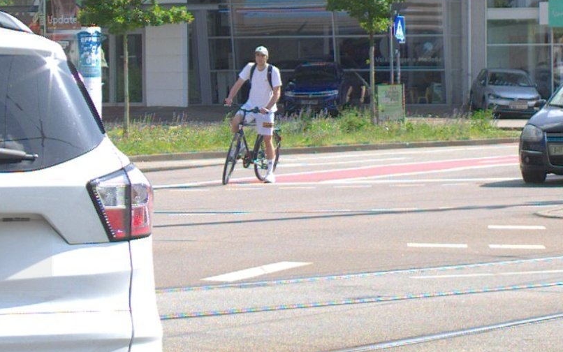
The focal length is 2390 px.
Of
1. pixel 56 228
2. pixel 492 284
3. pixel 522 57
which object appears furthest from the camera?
pixel 522 57

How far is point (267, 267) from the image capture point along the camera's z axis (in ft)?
58.4

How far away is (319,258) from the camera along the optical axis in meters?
19.0

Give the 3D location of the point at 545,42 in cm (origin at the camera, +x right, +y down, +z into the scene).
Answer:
(851, -429, 7749)

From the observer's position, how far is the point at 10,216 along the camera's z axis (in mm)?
6390

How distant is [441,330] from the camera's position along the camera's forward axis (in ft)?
45.1

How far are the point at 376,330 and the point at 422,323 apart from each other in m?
0.52

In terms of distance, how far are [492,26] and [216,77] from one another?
9.30 metres

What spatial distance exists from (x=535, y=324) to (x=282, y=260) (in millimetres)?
4432

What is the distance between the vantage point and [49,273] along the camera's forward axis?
20.8 ft

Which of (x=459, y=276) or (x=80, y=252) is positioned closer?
(x=80, y=252)

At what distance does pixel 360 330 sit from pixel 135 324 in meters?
7.05

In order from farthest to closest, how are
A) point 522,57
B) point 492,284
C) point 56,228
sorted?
point 522,57 > point 492,284 > point 56,228

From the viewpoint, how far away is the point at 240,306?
15.1 metres

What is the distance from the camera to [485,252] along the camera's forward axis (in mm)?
19150

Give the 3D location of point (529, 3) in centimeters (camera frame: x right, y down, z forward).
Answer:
(799, -551, 7741)

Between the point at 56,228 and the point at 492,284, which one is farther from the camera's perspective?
the point at 492,284

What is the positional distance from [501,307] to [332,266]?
10.3 ft

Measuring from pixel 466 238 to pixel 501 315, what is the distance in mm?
5940

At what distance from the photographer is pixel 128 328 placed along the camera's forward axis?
656 centimetres

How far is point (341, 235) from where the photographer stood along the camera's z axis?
20672mm

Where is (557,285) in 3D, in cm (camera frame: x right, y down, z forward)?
(189, 75, 1660)

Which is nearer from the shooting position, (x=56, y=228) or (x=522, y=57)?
(x=56, y=228)
